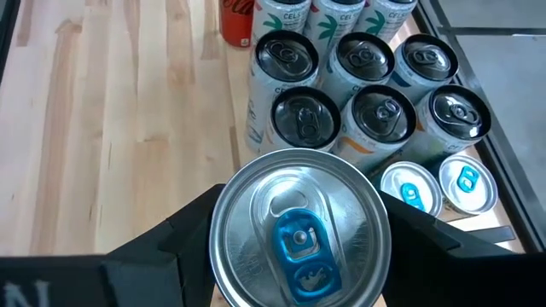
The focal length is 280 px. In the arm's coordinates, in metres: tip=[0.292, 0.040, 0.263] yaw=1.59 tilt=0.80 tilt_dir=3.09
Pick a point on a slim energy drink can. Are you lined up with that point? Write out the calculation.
Slim energy drink can: pixel (298, 230)
Spot straight below the gripper: (296, 199)
Gap right in the image: about -0.005 m
Gap up in the image: about -0.016 m
Image right, in the arm's axes = (cos(yaw), sin(yaw)) = (cos(1.59), sin(1.59)) = (-0.019, 1.000)
Image up, in the arm's axes = (-sin(yaw), cos(yaw)) = (-1.000, -0.019)
Move = gap right * image right + gap up * image up = -0.005 * (-0.019, 1.000) + (-0.016) * (-1.000, -0.019) = (0.016, -0.005) m
Target = tip + move = (0.292, 0.040) + (0.016, -0.005) = (0.308, 0.035) m
Length of the move = sqrt(0.016^2 + (-0.005)^2) = 0.017 m
Lined up (within 0.02 m)? 0.017 < 0.02, so yes
